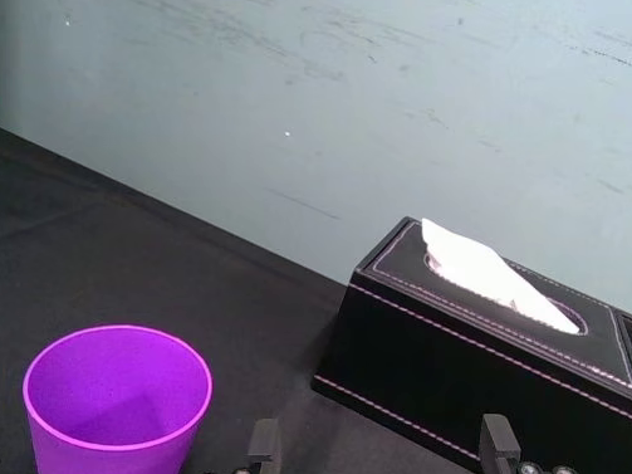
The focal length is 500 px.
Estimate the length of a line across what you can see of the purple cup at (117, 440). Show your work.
Physical size ≈ 5.5 cm
Edge pixels: (35, 456), (197, 425)
Size in pixels = √((197 − 35)² + (456 − 425)²) = 165 px
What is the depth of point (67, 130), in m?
0.832
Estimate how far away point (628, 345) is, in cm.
31.5
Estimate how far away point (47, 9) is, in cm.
76.2
